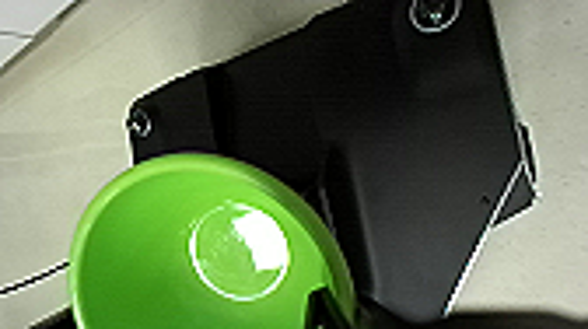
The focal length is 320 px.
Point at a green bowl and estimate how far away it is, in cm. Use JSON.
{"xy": [204, 250], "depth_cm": 17.3}
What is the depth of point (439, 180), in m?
0.38
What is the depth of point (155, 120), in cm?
61.8
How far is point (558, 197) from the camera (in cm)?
57.4
